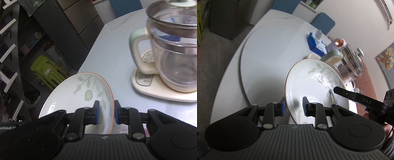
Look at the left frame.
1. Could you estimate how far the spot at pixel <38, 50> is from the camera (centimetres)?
211.7
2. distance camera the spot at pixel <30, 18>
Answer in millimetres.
1676
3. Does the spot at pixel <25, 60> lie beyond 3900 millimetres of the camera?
no
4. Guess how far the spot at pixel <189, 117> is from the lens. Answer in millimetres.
196
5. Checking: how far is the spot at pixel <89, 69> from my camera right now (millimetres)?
513
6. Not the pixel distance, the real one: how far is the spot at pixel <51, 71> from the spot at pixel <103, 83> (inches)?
58.8
